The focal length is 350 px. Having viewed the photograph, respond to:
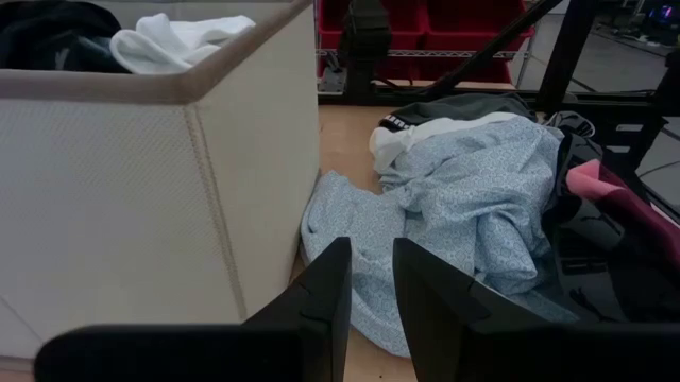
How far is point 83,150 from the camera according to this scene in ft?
0.446

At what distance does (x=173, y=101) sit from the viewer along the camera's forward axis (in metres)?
0.121

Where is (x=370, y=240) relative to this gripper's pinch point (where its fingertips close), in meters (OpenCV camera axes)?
(0.015, 0.022, 0.201)

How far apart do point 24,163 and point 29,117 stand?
0.080 ft

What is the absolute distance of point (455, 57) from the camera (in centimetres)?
197.2

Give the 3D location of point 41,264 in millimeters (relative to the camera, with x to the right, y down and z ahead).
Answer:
(-157, 37, 178)

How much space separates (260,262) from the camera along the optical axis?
0.692ft

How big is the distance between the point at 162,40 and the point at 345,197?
0.709 ft

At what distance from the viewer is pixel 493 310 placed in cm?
6.2

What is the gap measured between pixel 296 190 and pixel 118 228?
165 millimetres

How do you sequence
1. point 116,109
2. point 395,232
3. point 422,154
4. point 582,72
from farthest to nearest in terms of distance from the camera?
1. point 582,72
2. point 422,154
3. point 395,232
4. point 116,109

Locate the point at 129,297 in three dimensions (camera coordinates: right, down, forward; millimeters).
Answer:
(-120, 58, 191)

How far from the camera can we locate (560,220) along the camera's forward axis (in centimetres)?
24.5

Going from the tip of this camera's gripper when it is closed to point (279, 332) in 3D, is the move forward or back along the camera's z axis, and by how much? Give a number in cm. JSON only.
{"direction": "back", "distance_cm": 7.5}

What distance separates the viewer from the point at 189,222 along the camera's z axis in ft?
0.505

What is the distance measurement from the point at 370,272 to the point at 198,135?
0.154m

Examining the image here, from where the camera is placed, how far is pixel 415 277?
0.082 metres

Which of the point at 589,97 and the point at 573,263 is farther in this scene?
the point at 589,97

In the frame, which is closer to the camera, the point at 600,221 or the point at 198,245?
the point at 198,245

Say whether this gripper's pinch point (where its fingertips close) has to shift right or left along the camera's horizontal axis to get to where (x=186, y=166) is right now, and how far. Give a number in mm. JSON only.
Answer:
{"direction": "left", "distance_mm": 72}

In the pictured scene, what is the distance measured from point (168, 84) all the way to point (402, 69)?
2.126m

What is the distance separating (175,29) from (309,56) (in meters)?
0.124

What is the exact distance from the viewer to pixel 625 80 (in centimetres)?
323.4

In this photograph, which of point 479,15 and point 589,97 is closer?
point 589,97

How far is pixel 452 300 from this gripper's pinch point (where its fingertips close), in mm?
45

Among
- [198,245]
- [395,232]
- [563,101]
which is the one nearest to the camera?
[198,245]

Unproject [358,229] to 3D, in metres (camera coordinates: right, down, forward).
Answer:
(0.015, 0.033, 0.323)
